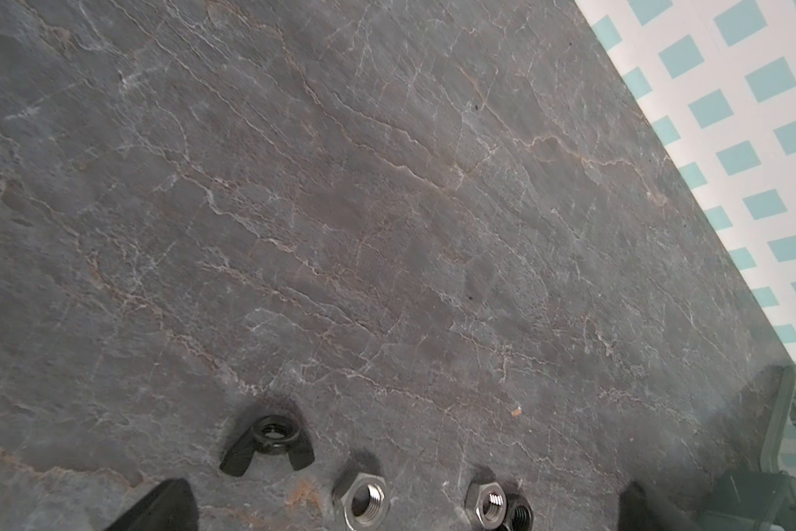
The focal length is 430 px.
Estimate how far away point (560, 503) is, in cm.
27.3
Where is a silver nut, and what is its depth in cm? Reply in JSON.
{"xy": [361, 495], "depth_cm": 20.7}
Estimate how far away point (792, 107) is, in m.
0.40
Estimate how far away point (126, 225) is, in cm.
18.0
